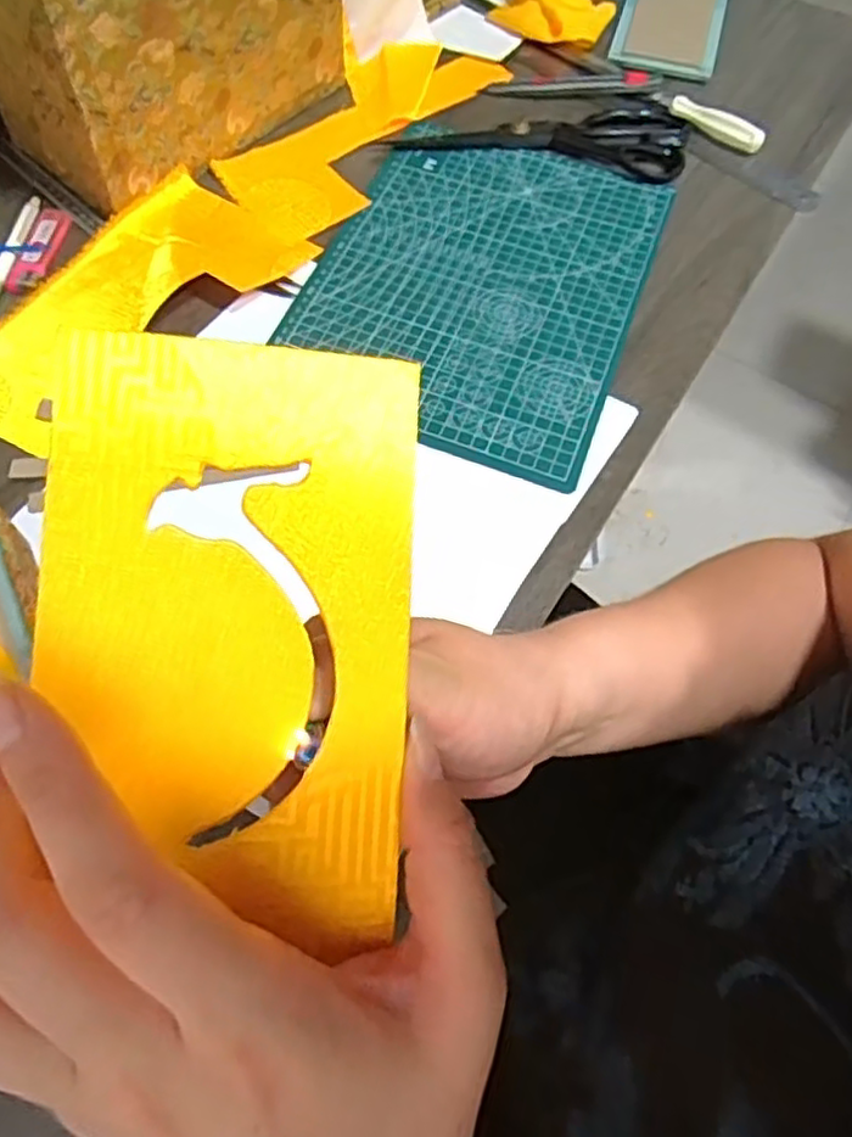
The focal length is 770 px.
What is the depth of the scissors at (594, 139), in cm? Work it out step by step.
Opposite edges: (389, 143), (687, 143)
Actual size across the line of sight ≈ 23.8 cm
Size in pixels = 687 − 389 = 298 px
Depth = focal length × actual size ÷ size in pixels = 770 × 23.8 ÷ 298 = 61.5 cm
